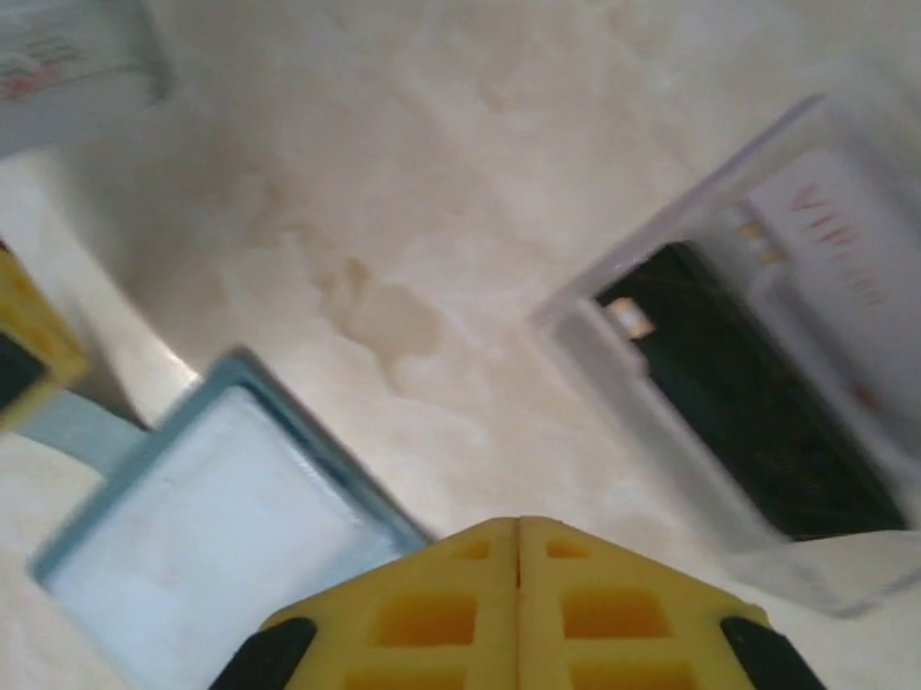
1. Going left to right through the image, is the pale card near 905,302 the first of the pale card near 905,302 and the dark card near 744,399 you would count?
no
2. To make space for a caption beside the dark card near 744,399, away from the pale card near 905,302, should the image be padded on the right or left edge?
left
